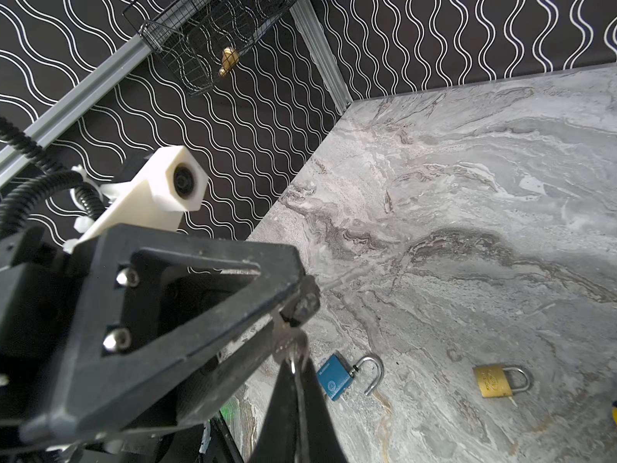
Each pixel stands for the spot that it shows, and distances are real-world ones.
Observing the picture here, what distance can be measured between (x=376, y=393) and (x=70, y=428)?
0.30 meters

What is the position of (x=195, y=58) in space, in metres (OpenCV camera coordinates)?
(-0.233, -0.331, 0.511)

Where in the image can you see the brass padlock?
(494,381)

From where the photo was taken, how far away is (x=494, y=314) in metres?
0.29

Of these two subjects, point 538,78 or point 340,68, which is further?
point 340,68

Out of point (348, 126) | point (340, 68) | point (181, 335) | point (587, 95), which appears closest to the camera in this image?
point (181, 335)

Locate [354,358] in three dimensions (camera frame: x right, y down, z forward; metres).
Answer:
(0.058, 0.152, 0.338)

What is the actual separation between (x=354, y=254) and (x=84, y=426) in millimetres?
389

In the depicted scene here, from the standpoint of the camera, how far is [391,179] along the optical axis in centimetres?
48.5

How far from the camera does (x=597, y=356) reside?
238 mm

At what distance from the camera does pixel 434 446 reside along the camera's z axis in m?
0.26

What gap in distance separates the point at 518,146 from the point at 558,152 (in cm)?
4.7

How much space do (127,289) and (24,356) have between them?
28 mm

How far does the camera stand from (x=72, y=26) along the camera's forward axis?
1.265 feet

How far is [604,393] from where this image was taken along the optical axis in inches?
8.85

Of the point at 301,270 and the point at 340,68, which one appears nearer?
the point at 301,270

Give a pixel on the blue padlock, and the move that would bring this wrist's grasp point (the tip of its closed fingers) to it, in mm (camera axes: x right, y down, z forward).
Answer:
(334, 376), offset (36, 119, 229)

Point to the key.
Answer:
[291,340]

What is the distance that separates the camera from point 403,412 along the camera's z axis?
0.28 m

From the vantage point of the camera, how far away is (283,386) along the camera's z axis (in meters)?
0.08
